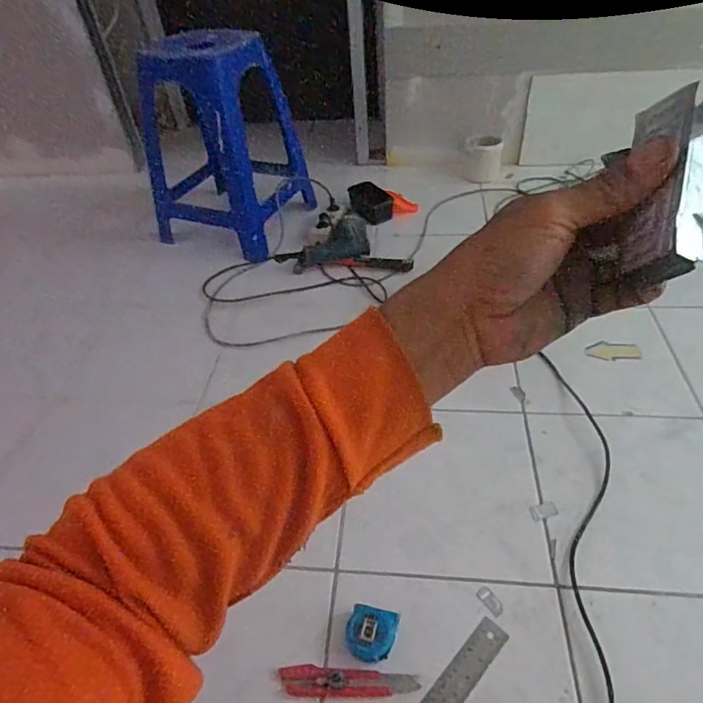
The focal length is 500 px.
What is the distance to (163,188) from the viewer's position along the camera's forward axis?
1317mm

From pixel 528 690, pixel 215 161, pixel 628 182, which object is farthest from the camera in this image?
pixel 215 161

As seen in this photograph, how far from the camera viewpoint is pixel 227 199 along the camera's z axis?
1309mm

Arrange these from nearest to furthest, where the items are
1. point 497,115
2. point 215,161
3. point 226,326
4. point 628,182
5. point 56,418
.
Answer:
point 628,182 < point 56,418 < point 226,326 < point 215,161 < point 497,115

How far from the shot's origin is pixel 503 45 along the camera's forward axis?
1.402 metres

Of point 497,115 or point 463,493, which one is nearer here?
point 463,493

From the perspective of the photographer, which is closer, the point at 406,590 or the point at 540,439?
the point at 406,590

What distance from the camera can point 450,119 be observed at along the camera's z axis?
1.527m

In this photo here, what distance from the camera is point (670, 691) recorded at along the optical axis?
578 mm

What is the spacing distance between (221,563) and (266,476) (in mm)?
47

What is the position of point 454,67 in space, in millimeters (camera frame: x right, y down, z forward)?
(296, -817, 1447)

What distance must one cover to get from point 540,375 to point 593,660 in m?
0.476

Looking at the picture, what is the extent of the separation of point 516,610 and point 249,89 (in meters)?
1.215

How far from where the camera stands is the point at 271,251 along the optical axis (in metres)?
1.310

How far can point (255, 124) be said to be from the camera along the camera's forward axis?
4.144ft

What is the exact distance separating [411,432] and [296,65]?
1476 mm

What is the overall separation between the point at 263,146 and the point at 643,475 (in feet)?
3.675

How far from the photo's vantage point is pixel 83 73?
5.149 feet

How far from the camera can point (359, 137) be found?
160.8cm

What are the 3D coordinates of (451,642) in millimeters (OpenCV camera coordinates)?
(126, 366, 633)

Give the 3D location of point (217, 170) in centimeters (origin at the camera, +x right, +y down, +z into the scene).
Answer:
(-34.5, -46.6, 129.7)

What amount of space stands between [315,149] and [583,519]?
132.5 cm

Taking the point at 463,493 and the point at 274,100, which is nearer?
the point at 463,493
